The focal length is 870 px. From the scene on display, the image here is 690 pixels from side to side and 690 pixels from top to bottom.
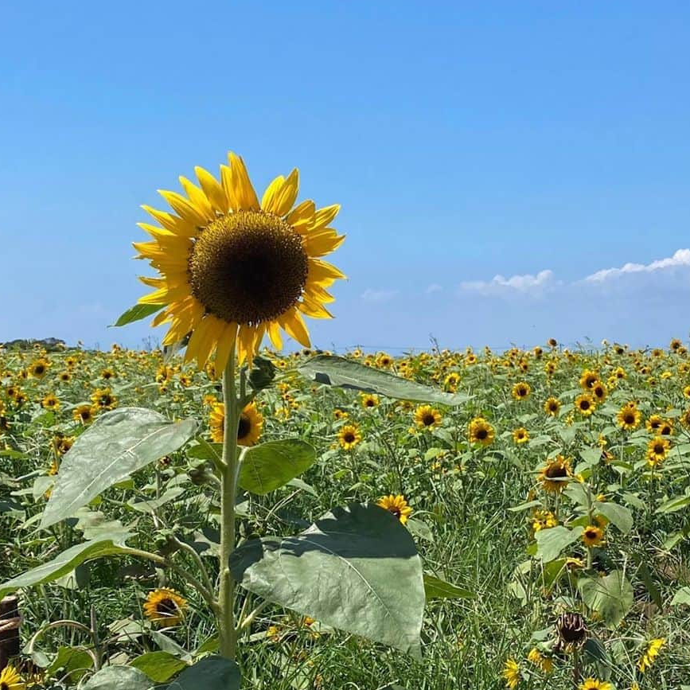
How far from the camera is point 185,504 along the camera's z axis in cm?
397

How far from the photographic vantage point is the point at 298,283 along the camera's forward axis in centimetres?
172

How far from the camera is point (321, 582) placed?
48.3 inches

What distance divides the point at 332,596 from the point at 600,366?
25.5ft

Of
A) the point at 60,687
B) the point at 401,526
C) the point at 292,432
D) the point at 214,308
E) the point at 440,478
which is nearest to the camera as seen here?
the point at 401,526

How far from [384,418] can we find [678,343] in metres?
4.94

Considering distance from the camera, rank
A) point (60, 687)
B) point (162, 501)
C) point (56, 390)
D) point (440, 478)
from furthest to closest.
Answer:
point (56, 390), point (440, 478), point (162, 501), point (60, 687)

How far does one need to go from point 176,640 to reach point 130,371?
576 centimetres

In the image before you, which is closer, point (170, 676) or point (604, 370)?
point (170, 676)

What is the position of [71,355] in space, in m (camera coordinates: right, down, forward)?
(-2.98, 0.12, 9.61)

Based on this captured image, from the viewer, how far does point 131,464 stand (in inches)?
50.5

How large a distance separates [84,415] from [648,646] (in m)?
3.04

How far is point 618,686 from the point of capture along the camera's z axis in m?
2.63

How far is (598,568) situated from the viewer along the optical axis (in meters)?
3.81

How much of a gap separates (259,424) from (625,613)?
1.30 metres

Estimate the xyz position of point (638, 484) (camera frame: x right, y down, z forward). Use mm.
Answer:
(1625, 771, 4747)

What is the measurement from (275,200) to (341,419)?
388cm

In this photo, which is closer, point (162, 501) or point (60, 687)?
point (60, 687)

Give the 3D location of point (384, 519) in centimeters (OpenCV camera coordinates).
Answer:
(6, 28, 137)

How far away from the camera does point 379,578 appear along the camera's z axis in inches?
47.9

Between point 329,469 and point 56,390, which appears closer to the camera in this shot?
point 329,469

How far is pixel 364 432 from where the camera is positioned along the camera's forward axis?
17.8 ft

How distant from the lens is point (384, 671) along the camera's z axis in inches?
100
